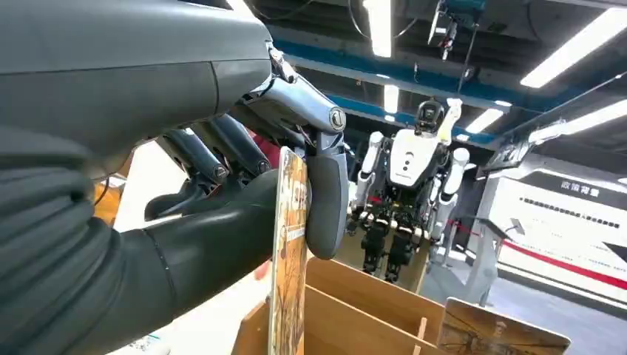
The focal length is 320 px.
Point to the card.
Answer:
[288,252]

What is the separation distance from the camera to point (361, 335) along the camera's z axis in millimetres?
215

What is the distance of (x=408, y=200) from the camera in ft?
7.159

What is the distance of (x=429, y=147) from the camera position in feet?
6.634

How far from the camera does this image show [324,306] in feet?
0.737

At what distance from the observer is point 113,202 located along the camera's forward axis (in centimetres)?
56.2

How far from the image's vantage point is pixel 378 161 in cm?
225.7

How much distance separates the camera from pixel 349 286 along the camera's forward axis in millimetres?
247

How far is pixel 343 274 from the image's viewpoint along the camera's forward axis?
0.818 ft
